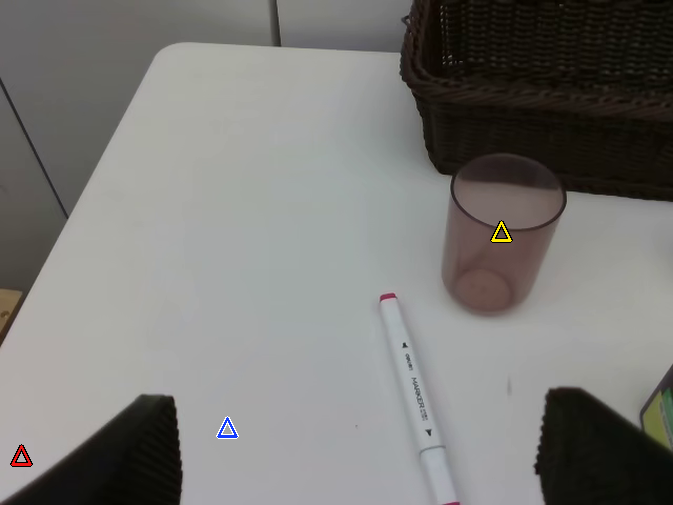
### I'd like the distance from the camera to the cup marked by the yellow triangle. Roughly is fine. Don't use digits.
Thirty-four centimetres

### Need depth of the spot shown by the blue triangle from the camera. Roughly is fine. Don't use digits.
Thirty-six centimetres

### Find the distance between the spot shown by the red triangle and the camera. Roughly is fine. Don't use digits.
Thirty-five centimetres

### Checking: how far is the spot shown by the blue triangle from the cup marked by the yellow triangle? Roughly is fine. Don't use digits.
Nineteen centimetres

